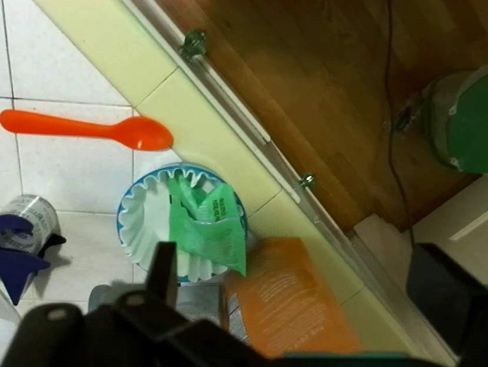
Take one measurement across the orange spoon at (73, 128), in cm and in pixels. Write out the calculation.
Real size ≈ 15.8 cm
Opposite edges: (0, 124), (173, 135)
Apparent size = √((173 - 0)² + (135 - 124)²) = 173 px
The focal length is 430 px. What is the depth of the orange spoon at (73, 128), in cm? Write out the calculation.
Depth = focal length × real size / apparent size = 430 × 15.8 / 173 = 39.3 cm
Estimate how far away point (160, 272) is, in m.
0.13
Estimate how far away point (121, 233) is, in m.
0.39
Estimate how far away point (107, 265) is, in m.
0.46
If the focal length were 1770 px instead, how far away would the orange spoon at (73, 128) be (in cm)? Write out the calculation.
Depth = focal length × real size / apparent size = 1770 × 15.8 / 173 = 161.7 cm
